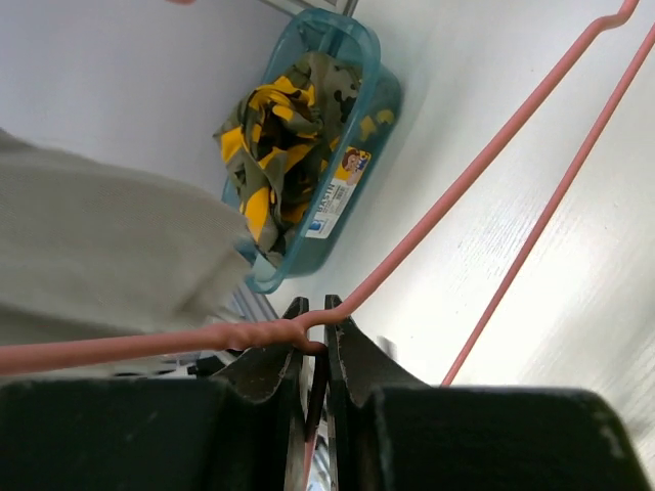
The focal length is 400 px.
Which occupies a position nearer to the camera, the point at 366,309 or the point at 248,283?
the point at 366,309

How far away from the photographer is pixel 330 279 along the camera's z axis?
56.0cm

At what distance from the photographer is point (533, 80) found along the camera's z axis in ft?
1.174

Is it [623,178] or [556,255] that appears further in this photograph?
[556,255]

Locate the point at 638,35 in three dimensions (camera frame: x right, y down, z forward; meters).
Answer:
(0.233, -0.160, 0.298)

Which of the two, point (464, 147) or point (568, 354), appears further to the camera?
point (464, 147)

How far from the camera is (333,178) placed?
466mm

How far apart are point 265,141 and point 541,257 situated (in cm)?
31.8

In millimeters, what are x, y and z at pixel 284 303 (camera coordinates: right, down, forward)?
(-70, 88, 650)

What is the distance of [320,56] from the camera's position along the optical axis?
550 millimetres

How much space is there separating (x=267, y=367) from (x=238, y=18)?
0.610 meters

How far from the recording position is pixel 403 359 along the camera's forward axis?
44.2cm

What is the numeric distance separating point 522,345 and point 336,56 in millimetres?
457

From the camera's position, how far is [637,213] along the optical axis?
0.286 metres

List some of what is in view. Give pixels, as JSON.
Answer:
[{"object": "pink hanger", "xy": [462, 183]}]

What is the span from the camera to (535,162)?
349 millimetres

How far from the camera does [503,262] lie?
0.363 m

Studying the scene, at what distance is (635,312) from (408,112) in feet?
1.015
